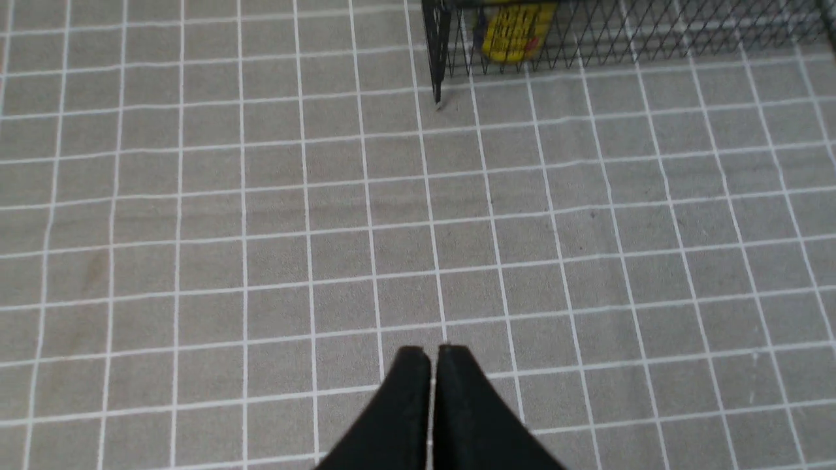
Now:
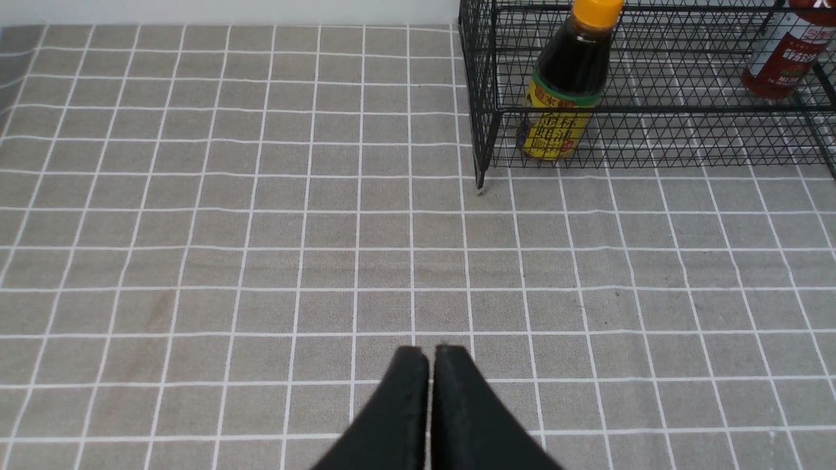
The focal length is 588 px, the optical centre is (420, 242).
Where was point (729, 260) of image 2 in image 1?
[715, 165]
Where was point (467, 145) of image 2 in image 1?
[421, 47]
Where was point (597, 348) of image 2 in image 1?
[571, 277]
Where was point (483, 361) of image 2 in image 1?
[452, 302]
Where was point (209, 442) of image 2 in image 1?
[166, 413]
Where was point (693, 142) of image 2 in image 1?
[679, 26]
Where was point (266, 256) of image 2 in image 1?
[204, 201]
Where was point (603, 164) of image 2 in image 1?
[576, 61]
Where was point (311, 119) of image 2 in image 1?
[237, 28]
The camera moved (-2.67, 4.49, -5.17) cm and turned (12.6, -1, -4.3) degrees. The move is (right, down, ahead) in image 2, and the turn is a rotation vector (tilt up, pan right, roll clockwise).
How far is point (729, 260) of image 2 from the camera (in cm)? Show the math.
Match in image 1: (715, 165)
Lens distortion: small
Corrected for the turn = (715, 165) rotated by (-12.6, 1, 4.3) degrees = (728, 318)
Disparity in y = 318 − 260 = 58 px
Pixels from centre = 318 − 242 = 76 px
Depth = (focal length × move down − pixels from centre × move ahead) / disparity = (588 × 4.49 − 76 × (-5.17)) / 58 = (2640.12 − (-392.92)) / 58 = 3033.04 / 58 = 52.3 cm
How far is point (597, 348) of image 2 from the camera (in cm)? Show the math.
Match in image 1: (571, 277)
Lens distortion: small
Corrected for the turn = (571, 277) rotated by (-12.6, 1, 4.3) degrees = (580, 423)
Disparity in y = 423 − 348 = 75 px
Pixels from centre = 423 − 242 = 181 px
Depth = (focal length × move down − pixels from centre × move ahead) / disparity = (588 × 4.49 − 181 × (-5.17)) / 75 = (2640.12 − (-935.77)) / 75 = 3575.89 / 75 = 47.7 cm
